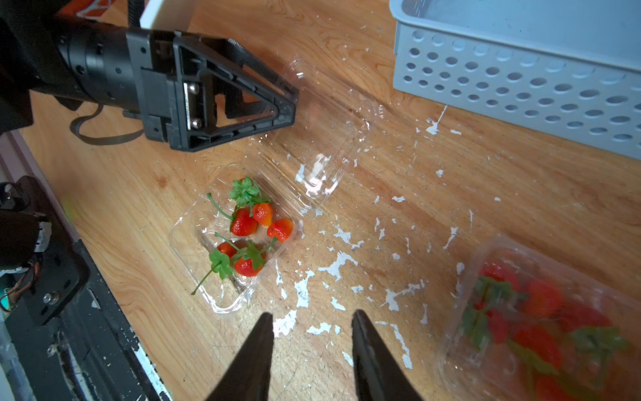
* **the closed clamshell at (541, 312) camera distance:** 6.8in.
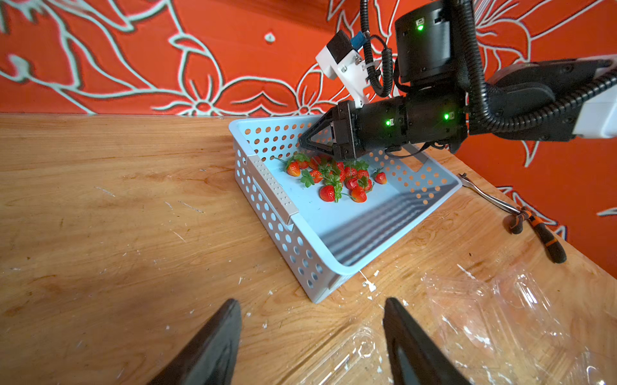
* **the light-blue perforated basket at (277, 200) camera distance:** 7.9in.
